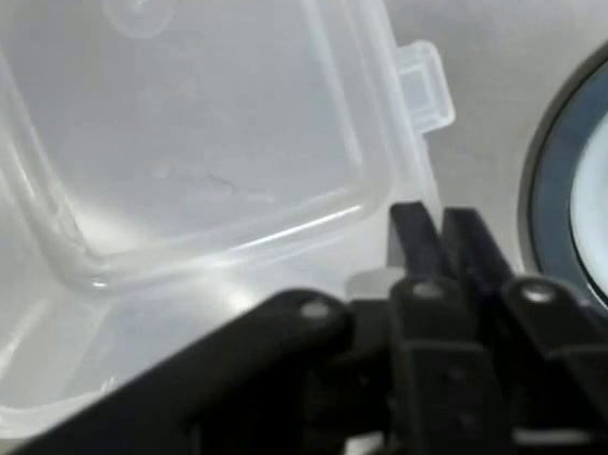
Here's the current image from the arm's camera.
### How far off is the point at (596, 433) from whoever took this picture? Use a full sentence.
The point at (596, 433) appears at a camera distance of 9.6 cm.

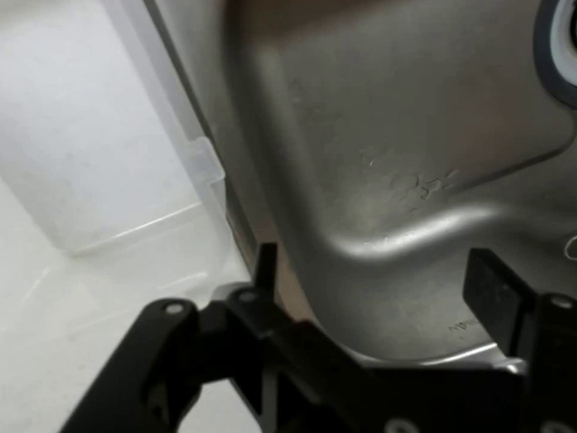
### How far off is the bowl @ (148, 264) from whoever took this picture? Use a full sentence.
The bowl @ (148, 264) appears at a camera distance of 27.5 cm.

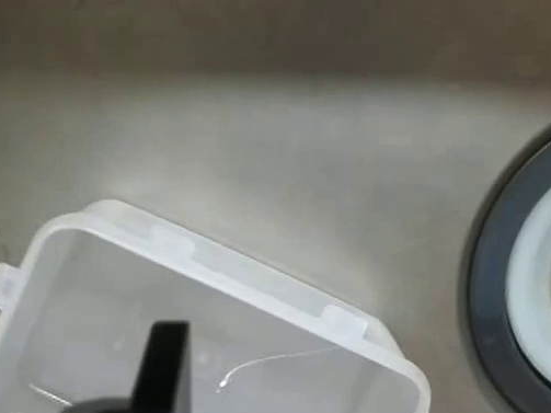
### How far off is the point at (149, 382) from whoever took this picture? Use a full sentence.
The point at (149, 382) appears at a camera distance of 12.9 cm.

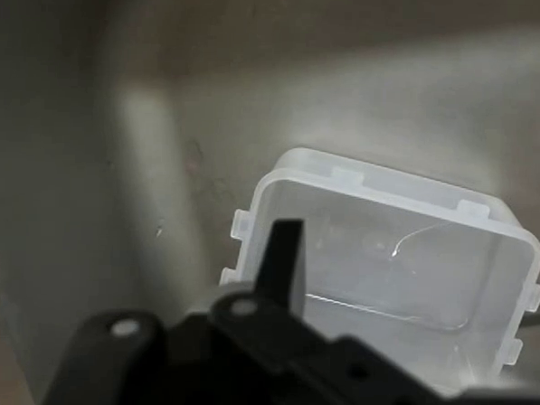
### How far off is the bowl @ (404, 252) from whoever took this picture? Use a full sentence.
The bowl @ (404, 252) appears at a camera distance of 46.8 cm.

